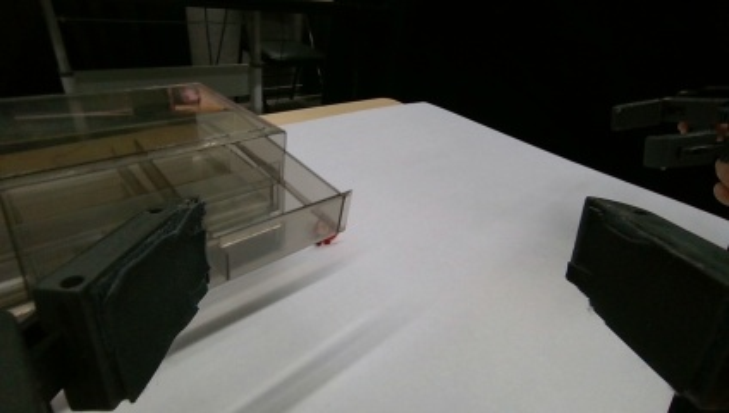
**Question:** Work out how far pixel column 189, row 19 is from the camera's viewpoint.
**Answer:** 189.4 cm

**Question:** How far would I have to move to get from pixel column 559, row 222 to the box at column 153, row 181 in a straight line?
**Answer:** 39.5 cm

**Question:** the depth at the box at column 153, row 181?
**Answer:** 21.5 cm

**Question:** How far away from the viewer does pixel column 162, row 140 sit?
**Answer:** 29.2 cm

**Question:** What depth would a depth sensor at the camera report for pixel column 559, row 222?
**Answer:** 41.4 cm

